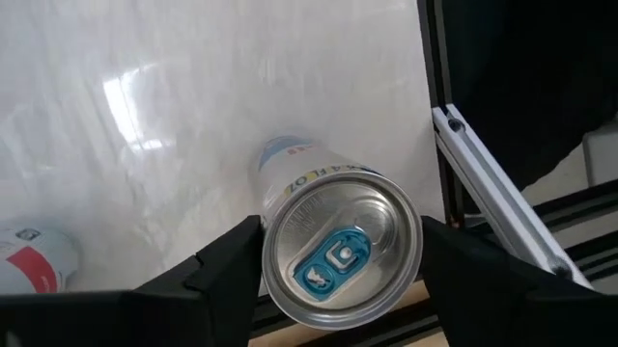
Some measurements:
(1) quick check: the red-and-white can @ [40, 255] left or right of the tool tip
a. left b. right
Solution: a. left
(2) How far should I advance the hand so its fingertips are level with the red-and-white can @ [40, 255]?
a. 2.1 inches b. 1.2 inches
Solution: a. 2.1 inches
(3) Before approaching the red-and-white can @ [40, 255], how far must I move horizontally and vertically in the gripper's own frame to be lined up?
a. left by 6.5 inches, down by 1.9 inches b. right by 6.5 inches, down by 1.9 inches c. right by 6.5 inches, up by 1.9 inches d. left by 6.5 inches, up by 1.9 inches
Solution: a. left by 6.5 inches, down by 1.9 inches
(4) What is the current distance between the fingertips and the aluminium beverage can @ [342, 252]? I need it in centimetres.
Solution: 1.4 centimetres
